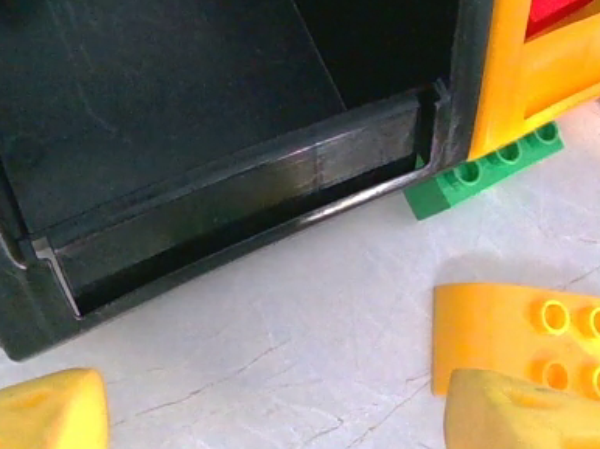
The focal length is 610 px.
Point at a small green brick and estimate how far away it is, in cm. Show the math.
Location: (473, 177)
Opposite edges: (410, 207), (559, 137)
Apparent size = sqrt((559 - 410)**2 + (207 - 137)**2) = 165 px
Actual size ~ 4.9 cm
Depth = focal length * actual size / apparent size = 610 * 4.9 / 165 = 18.1 cm
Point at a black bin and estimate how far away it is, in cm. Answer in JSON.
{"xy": [106, 123], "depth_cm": 16.8}
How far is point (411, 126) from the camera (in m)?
0.15
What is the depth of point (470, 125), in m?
0.15
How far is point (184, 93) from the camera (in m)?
0.18
